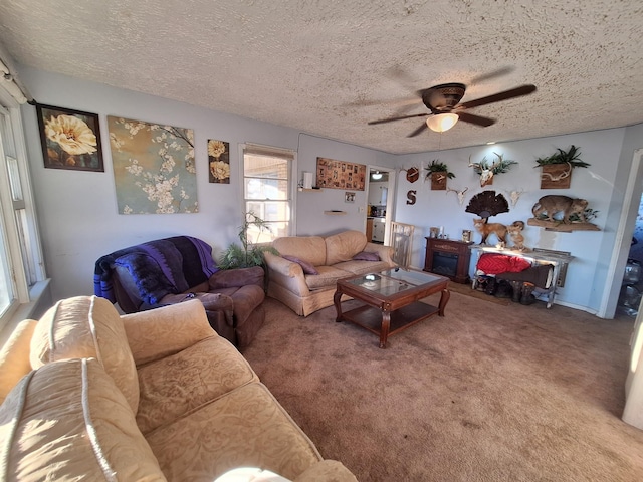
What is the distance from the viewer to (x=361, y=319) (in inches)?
109

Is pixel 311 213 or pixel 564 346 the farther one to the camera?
pixel 311 213

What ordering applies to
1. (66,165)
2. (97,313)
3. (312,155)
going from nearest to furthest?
(97,313), (66,165), (312,155)

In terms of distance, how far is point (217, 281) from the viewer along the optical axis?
8.76 feet

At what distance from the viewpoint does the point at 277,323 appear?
2770 mm

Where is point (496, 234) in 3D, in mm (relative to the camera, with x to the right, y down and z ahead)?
(2883, -107, 4062)

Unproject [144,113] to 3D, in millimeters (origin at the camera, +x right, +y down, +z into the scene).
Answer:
(-1842, -1320, 2566)

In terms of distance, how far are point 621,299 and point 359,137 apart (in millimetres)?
4563

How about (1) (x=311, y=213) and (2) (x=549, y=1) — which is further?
(1) (x=311, y=213)

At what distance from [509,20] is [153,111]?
3.09 m

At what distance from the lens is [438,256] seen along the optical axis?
15.5ft

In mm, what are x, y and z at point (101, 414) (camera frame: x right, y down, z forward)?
(-585, 461, 658)

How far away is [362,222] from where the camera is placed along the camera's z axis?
5.00m

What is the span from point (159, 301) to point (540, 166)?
511cm

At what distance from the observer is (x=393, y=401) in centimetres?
176

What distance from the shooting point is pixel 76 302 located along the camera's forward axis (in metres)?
1.19

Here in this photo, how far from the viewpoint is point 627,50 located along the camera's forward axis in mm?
1589

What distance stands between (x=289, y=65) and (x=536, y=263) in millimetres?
3960

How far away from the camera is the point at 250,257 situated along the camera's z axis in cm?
317

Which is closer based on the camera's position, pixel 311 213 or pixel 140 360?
pixel 140 360

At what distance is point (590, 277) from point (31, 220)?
20.7ft

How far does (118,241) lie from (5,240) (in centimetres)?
85

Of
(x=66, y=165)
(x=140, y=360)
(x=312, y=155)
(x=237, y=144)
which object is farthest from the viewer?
(x=312, y=155)
